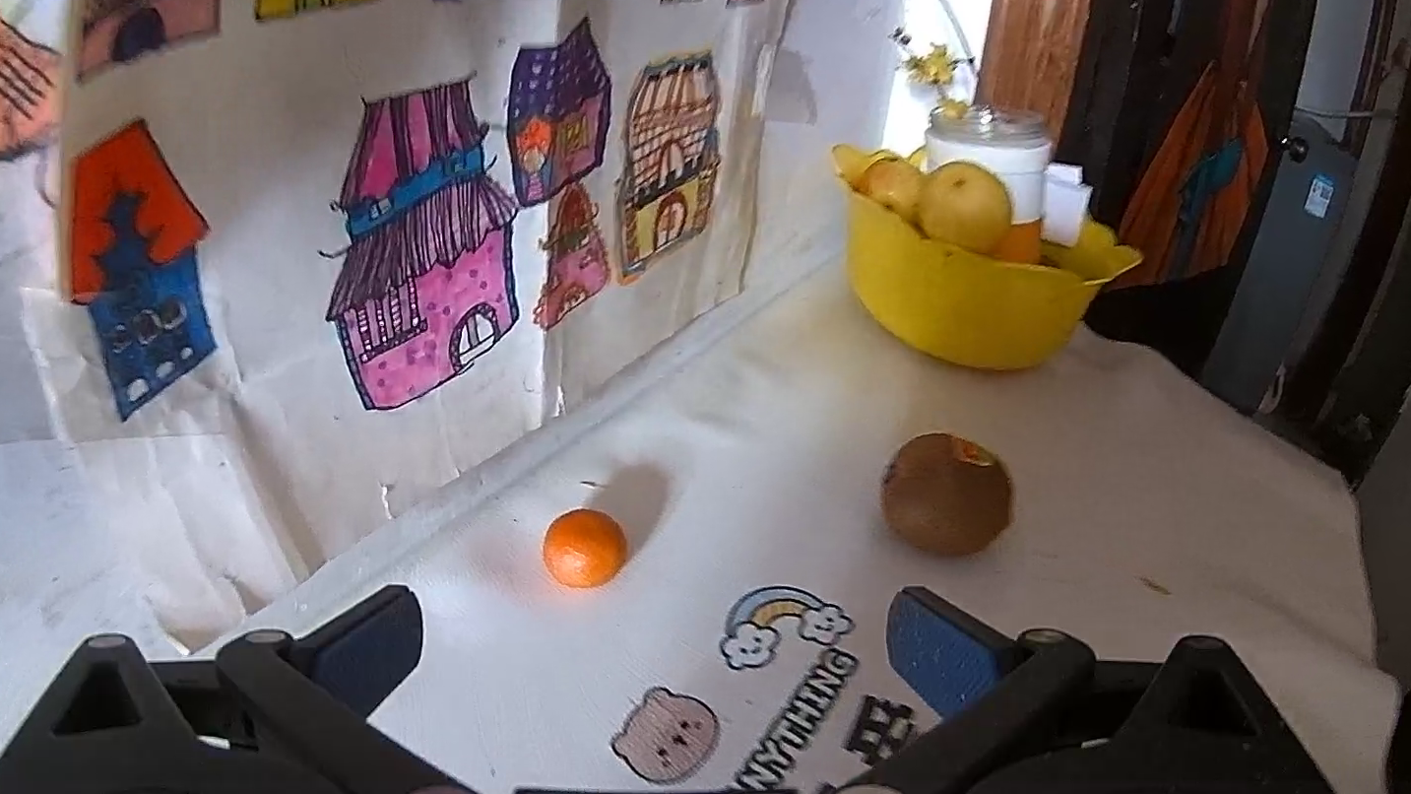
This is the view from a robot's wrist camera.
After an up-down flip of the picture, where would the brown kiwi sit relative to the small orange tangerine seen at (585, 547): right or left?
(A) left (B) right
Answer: (B) right
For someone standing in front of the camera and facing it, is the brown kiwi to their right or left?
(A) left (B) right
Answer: (A) left
